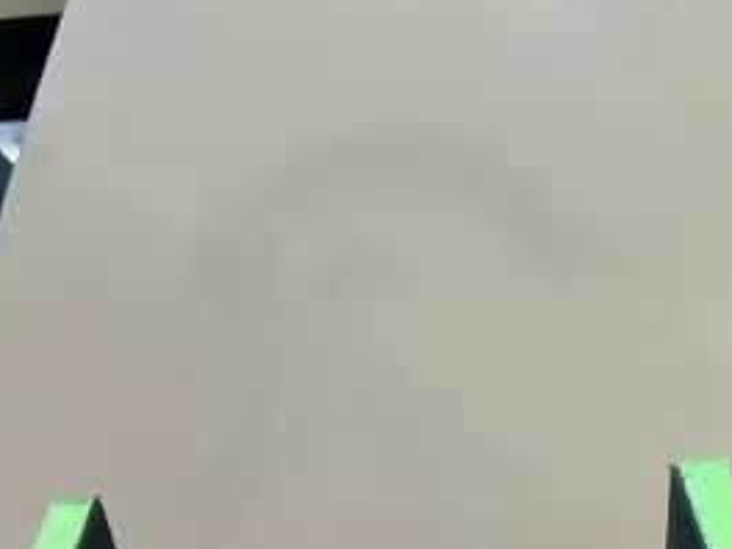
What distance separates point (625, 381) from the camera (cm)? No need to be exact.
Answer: 47 cm.
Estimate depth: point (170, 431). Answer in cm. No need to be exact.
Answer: 47 cm.
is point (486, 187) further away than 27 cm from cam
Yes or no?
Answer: Yes.
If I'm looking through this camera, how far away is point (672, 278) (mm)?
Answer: 493 mm.
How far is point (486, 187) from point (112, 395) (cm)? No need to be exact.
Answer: 22 cm.
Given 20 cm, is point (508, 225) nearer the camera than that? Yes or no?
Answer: No.
